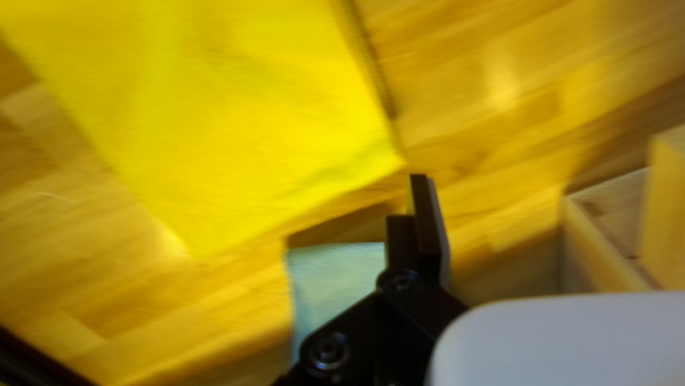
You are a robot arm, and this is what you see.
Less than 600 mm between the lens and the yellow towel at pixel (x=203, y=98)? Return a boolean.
true
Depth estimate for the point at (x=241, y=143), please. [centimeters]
roughly 29.0 cm
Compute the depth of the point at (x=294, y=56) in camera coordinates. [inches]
roughly 10.5 in
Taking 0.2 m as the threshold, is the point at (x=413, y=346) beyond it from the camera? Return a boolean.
false
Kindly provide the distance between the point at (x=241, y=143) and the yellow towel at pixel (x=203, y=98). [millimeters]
roughly 34 mm
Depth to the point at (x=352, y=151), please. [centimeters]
roughly 30.8 cm
